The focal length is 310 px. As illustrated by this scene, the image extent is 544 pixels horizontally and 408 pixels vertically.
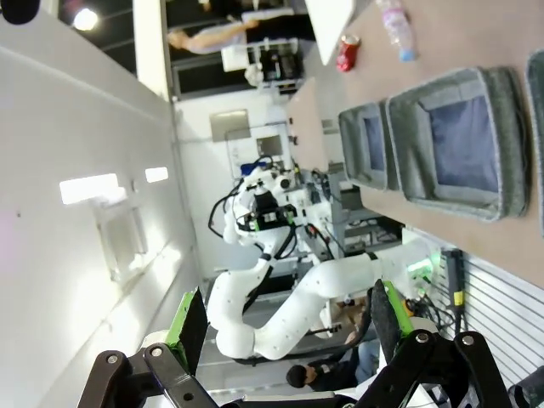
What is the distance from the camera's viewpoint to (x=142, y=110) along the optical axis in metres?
4.190

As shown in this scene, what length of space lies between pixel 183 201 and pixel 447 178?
17.766 ft

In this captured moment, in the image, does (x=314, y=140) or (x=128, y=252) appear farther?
(x=128, y=252)

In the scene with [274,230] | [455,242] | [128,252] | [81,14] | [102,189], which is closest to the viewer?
[455,242]

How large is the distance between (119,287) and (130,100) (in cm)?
253.4

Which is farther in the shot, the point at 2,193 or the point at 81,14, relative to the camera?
the point at 81,14

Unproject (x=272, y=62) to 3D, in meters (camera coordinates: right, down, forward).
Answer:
(0.040, -2.534, 4.896)

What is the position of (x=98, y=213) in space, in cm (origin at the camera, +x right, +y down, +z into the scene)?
(-152.9, 2.1, 248.6)

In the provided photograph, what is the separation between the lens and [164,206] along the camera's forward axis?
4.462m

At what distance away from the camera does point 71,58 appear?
2.173 metres

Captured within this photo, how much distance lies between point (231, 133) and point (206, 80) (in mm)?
1357

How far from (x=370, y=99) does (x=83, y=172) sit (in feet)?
7.795

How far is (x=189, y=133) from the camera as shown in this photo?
19.494 ft

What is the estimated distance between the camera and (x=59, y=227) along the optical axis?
5.981 feet

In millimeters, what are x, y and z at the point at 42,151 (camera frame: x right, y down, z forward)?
(-1576, -414, 1728)

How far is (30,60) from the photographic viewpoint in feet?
5.044

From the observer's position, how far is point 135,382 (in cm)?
9.0

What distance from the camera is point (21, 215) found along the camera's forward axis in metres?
1.422

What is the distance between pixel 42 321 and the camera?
139.3 centimetres

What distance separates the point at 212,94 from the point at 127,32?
2.289m

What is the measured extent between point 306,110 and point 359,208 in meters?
0.797

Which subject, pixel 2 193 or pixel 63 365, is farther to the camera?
pixel 63 365

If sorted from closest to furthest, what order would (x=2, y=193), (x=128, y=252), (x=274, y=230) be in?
(x=274, y=230) < (x=2, y=193) < (x=128, y=252)
